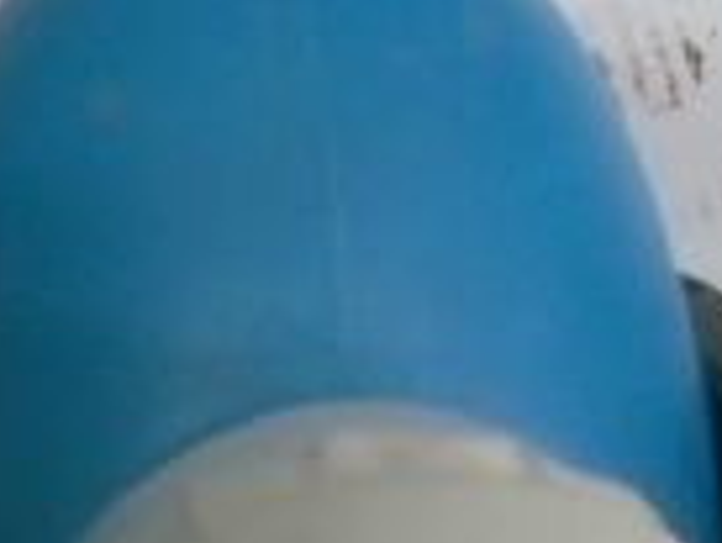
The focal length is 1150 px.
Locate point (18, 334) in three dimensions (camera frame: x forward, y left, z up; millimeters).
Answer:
(73, 23, -4)

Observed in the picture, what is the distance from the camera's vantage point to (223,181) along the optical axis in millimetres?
75

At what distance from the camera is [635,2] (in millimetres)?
451

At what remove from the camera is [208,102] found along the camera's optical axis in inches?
3.05

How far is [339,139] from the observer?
0.077m

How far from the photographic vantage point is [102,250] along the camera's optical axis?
73 mm

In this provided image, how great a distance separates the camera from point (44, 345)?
7.2 cm

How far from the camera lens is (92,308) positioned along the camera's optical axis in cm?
7.2

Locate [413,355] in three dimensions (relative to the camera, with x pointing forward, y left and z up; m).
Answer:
(0.072, -0.003, -0.005)

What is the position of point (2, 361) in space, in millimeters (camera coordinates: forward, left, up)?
(73, 24, -6)

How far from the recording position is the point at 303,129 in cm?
7.7

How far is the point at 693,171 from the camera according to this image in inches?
18.05
